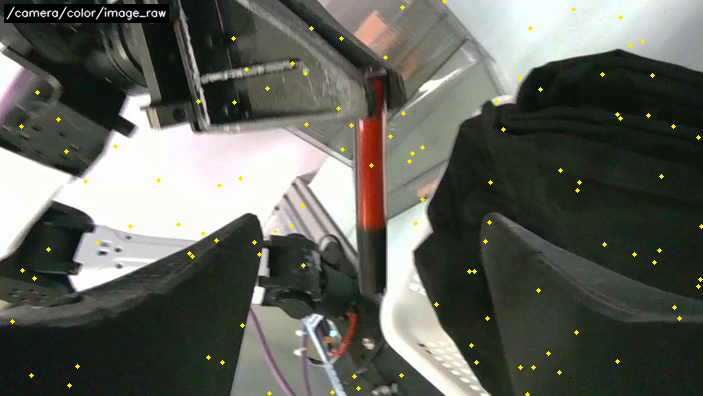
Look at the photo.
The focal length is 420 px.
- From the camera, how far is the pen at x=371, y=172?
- 171 millimetres
